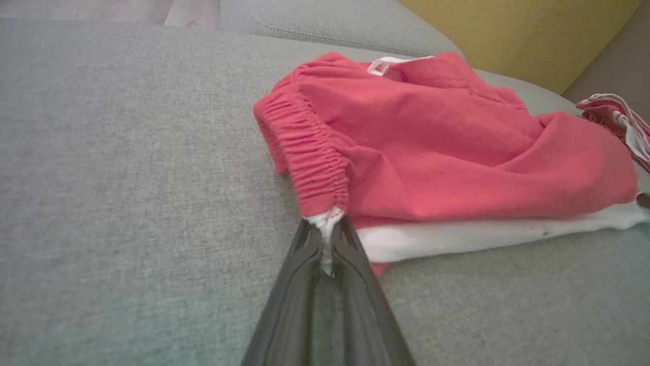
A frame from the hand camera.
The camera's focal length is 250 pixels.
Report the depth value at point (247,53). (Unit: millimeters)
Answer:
I'd say 207 millimeters.
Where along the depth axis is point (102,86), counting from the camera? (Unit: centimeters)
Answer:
13.5 centimeters, roughly.
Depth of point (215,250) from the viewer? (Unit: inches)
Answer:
3.6 inches, roughly.
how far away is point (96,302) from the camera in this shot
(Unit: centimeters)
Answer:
Point (96,302) sits about 7.2 centimeters away.
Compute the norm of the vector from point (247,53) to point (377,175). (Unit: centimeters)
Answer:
About 17.4 centimeters.
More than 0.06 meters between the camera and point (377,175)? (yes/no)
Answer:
yes
